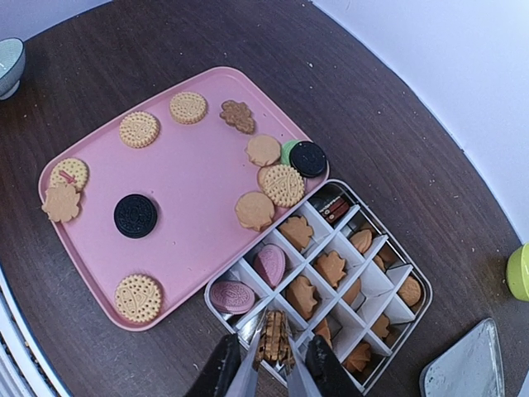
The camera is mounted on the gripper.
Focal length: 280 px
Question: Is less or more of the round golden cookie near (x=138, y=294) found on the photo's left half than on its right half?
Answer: more

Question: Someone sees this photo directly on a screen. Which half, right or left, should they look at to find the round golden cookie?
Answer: left

